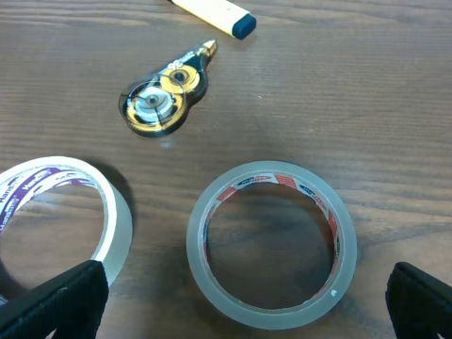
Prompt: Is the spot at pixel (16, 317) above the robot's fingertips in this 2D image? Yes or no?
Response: no

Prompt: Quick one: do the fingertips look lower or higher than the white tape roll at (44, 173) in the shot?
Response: lower

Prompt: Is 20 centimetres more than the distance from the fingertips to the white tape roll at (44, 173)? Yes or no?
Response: yes

